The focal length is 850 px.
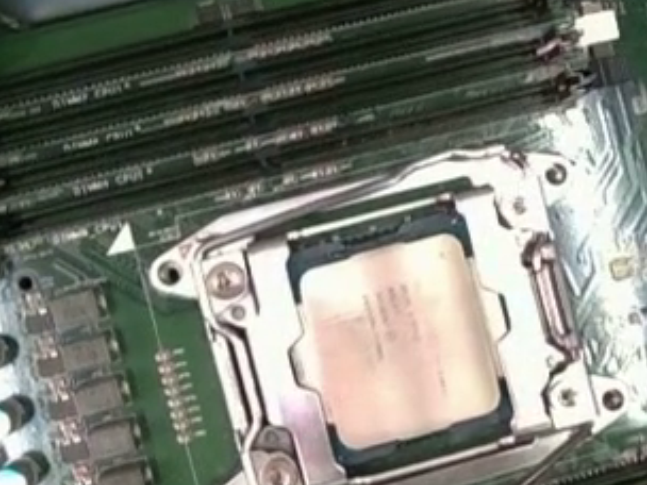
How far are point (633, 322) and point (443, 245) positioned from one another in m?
0.052

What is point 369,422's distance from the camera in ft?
0.625

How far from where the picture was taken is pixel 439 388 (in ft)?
0.628

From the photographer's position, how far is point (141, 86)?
196 millimetres

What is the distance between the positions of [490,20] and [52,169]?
0.107 meters

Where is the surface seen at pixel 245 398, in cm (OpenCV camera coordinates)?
(-1.8, 3.6, 19.4)

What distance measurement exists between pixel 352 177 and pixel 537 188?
0.044 meters

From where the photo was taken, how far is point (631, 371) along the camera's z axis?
0.202 meters

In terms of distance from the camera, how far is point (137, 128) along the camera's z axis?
7.72 inches

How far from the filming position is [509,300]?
0.194m

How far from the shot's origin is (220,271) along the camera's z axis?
19.1cm

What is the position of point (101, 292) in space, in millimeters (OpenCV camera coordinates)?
(-51, 12, 196)

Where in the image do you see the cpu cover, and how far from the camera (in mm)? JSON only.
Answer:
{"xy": [239, 343], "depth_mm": 192}

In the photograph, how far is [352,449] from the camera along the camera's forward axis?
0.637ft

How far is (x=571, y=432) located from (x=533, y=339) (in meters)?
0.026
